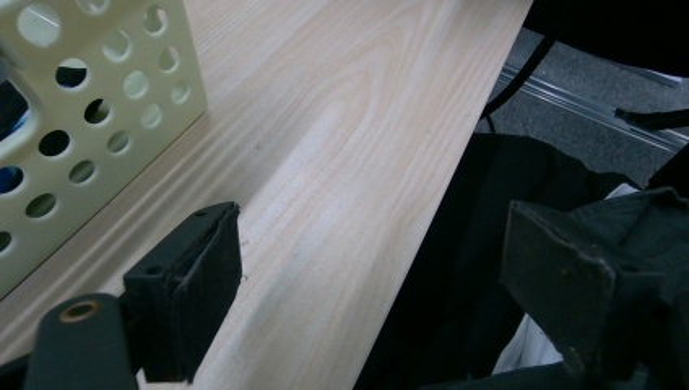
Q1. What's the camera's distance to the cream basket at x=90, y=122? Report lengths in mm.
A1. 109mm.

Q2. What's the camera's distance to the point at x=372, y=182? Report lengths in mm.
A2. 153mm.

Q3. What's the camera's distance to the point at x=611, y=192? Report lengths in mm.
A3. 280mm.

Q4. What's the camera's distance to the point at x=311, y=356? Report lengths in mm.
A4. 116mm.

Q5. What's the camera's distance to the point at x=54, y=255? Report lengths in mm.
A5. 122mm.

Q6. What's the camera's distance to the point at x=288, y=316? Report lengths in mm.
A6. 122mm.

